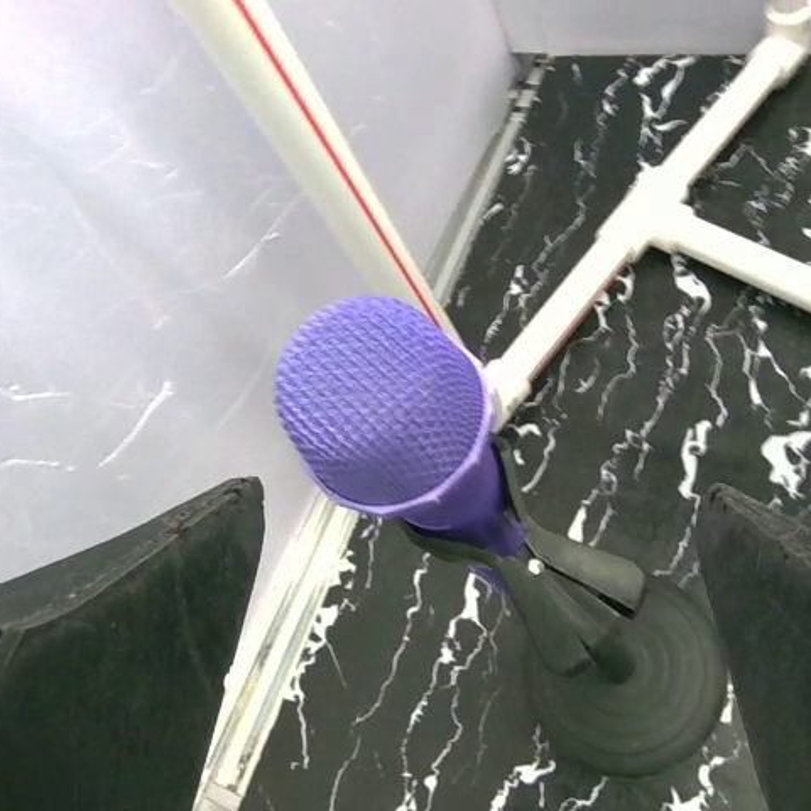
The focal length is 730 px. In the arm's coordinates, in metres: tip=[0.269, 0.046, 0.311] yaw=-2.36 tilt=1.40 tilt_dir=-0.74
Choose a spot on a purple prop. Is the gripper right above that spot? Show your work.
Purple prop: at (379, 387)
Going straight down, the gripper lands at: (547, 596)
Offset right in the image ≈ -0.018 m
Offset up in the image ≈ 0.022 m
Image right, in the arm's axes = (cos(yaw), sin(yaw)) = (cos(-2.36), sin(-2.36)) = (-0.710, -0.704)
Image up, in the arm's axes = (-sin(yaw), cos(yaw)) = (0.704, -0.710)
Move = offset right * image right + offset up * image up = -0.018 * (-0.710, -0.704) + 0.022 * (0.704, -0.710) = (0.028, -0.003) m
Target = tip + move = (0.269, 0.046) + (0.028, -0.003) = (0.297, 0.043) m
Distance to move = sqrt(0.028^2 + (-0.003)^2) = 0.028 m
Lined up (within 0.02 m)? 0.028 >= 0.02, so no
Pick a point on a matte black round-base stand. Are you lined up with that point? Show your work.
Matte black round-base stand: at (629, 676)
Going straight down, the gripper lands at: (547, 596)
Offset right in the image ≈ 0.005 m
Offset up in the image ≈ 0.011 m, ignoring height (the point only appears below the landing spot because of the viewpoint)
Image right, in the arm's axes = (cos(yaw), sin(yaw)) = (cos(-2.36), sin(-2.36)) = (-0.710, -0.704)
Image up, in the arm's axes = (-sin(yaw), cos(yaw)) = (0.704, -0.710)
Move = offset right * image right + offset up * image up = 0.005 * (-0.710, -0.704) + 0.011 * (0.704, -0.710) = (0.004, -0.011) m
Target = tip + move = (0.269, 0.046) + (0.004, -0.011) = (0.273, 0.035) m
Distance to move = sqrt(0.004^2 + (-0.011)^2) = 0.012 m
Lined up (within 0.02 m)? 0.012 < 0.02, so yes
